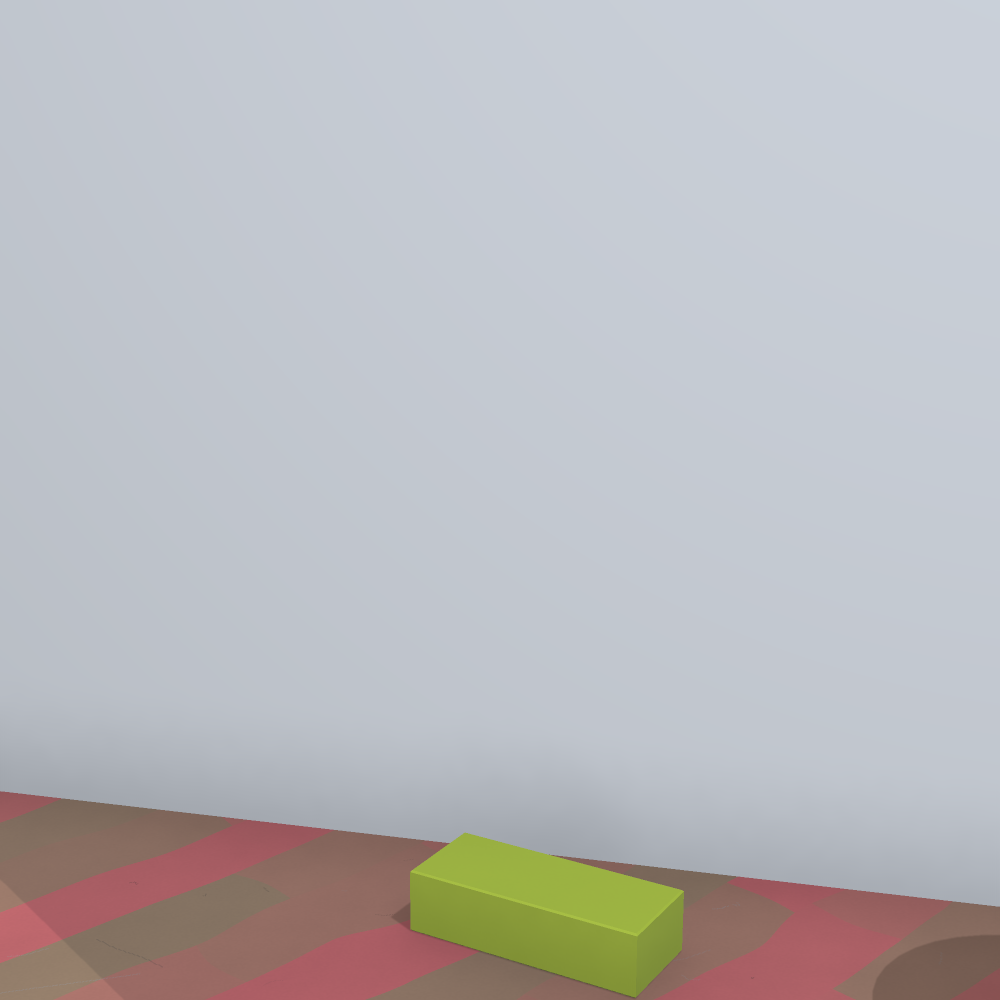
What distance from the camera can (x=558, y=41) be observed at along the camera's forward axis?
451 mm

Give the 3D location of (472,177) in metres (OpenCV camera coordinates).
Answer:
(-0.007, -0.087, 0.466)

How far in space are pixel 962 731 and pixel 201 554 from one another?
0.224 meters

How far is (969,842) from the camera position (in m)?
0.478

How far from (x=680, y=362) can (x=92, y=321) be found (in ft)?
0.566

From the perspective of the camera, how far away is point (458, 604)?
0.497 m

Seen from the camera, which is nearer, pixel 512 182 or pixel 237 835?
pixel 512 182

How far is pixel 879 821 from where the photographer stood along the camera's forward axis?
1.583 ft

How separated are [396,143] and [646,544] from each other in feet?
0.424

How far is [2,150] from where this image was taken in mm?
497

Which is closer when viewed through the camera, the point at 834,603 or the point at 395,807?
the point at 834,603

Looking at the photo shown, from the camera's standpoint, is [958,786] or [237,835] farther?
[237,835]

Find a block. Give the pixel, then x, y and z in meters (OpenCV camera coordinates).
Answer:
(548,913), at (0.012, 0.105, 0.441)

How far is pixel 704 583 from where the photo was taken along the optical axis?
1.568 ft

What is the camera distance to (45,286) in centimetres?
50.4

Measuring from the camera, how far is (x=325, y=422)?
49.3cm

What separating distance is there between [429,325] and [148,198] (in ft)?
0.292

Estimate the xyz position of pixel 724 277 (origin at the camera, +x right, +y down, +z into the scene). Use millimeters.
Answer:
(59, -59, 456)
